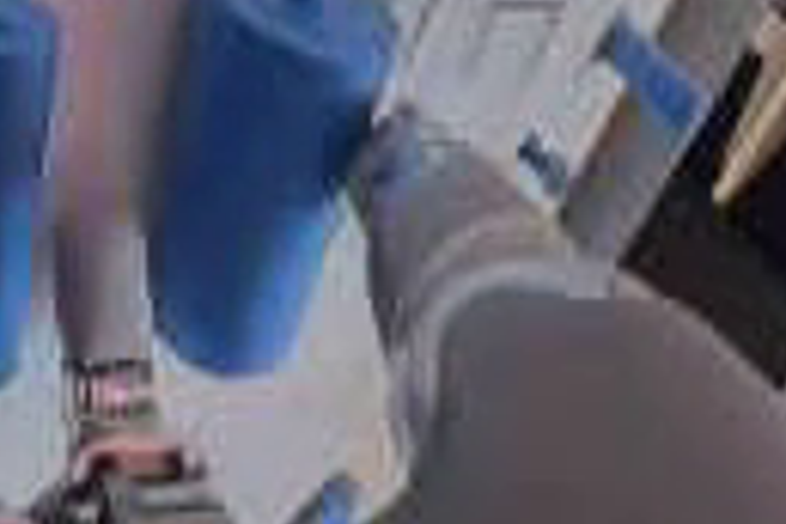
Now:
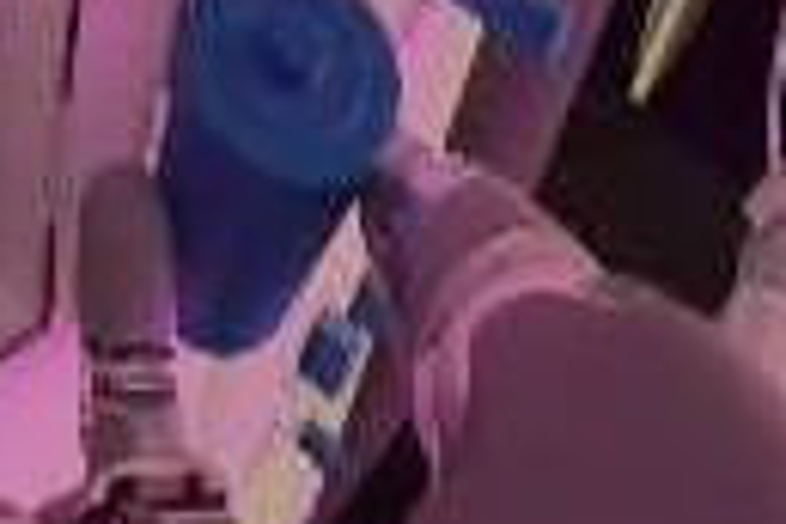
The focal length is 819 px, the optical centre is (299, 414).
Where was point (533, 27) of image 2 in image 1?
[677, 108]
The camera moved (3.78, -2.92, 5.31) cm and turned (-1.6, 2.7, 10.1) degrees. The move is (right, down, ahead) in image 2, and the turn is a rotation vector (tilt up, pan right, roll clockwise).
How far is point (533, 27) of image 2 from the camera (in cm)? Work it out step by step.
Same point in image 1: (677, 108)
Lens distortion: too large to triangulate
Depth: about 21.6 cm
